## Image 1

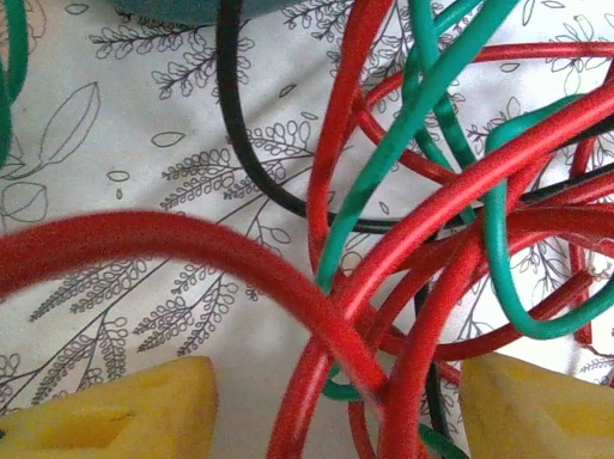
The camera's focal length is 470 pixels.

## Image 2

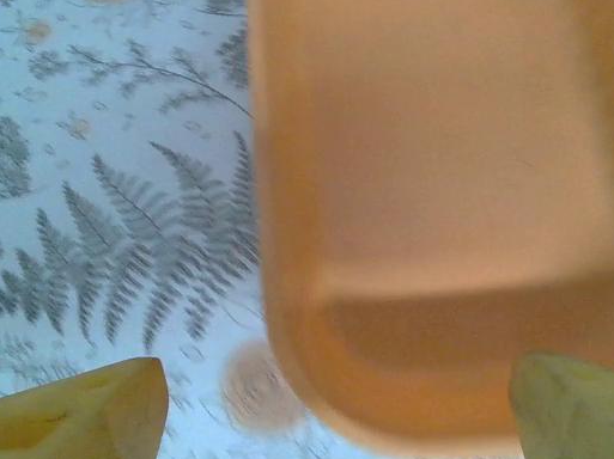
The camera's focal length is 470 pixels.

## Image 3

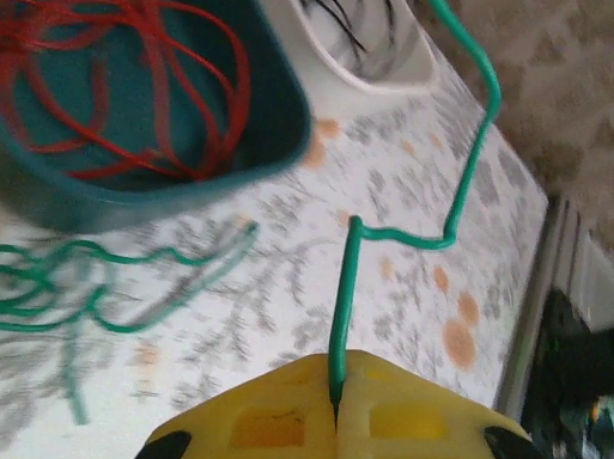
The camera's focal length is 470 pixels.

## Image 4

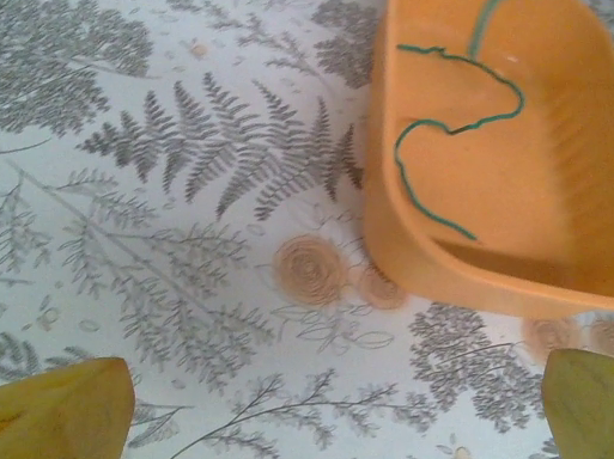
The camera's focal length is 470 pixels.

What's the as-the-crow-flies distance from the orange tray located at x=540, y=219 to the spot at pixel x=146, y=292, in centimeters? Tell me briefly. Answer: Close to 24.2 cm.
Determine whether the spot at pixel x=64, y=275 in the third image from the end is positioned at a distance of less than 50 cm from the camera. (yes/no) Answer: yes
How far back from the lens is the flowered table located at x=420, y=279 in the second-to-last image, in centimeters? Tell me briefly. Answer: That's 37.7 cm.
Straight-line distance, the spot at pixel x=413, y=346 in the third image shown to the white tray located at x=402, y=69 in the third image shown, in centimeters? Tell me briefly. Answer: About 24.4 cm.
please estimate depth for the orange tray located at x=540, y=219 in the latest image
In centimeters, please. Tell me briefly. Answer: The orange tray located at x=540, y=219 in the latest image sits about 29.7 cm away.
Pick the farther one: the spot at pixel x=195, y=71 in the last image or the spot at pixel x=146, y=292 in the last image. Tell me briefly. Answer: The spot at pixel x=195, y=71 in the last image.
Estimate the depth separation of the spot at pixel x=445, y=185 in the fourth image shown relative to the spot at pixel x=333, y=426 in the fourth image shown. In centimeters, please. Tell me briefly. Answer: Estimated 7.3 cm.
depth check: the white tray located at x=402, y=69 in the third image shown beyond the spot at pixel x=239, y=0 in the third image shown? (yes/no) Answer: yes
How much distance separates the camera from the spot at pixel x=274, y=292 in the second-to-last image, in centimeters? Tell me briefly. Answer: 28.5 cm or so.
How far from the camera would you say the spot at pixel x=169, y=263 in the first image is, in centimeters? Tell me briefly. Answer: It's roughly 10.0 cm from the lens.
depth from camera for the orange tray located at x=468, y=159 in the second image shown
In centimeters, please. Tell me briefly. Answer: Roughly 21.3 cm.
